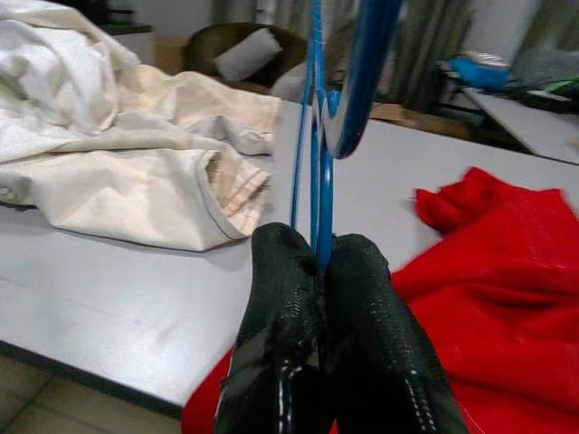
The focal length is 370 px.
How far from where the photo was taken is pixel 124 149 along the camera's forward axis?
0.404 metres

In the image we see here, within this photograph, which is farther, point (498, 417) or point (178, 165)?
point (178, 165)

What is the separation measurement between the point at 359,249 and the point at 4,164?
0.380 m

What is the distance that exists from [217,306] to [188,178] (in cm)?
13.6

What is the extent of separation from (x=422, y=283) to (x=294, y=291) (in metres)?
0.215

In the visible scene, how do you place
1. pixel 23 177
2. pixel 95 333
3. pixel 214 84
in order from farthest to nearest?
pixel 214 84 → pixel 23 177 → pixel 95 333

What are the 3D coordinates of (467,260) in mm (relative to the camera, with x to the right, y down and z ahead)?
(130, 34, 271)

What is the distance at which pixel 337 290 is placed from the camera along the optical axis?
0.237 ft

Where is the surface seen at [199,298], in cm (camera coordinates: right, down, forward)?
(-7.0, 6.3, 27.6)

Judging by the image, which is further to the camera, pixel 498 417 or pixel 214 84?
pixel 214 84

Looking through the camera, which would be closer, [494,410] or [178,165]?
[494,410]

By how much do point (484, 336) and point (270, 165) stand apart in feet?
1.095

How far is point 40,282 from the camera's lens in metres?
0.266

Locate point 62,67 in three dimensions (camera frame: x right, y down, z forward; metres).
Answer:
(-0.245, -0.158, 0.388)

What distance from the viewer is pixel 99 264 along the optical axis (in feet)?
0.952

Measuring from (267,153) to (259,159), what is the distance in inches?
0.86

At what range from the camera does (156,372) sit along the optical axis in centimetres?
22.1

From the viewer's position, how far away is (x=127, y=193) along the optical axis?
0.350 meters

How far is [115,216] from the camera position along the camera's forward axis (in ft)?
1.070

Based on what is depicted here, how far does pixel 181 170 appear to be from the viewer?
36.3cm

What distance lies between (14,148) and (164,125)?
156 millimetres

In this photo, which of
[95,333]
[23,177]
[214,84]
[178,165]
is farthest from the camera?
[214,84]

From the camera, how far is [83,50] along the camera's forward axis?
0.411 metres
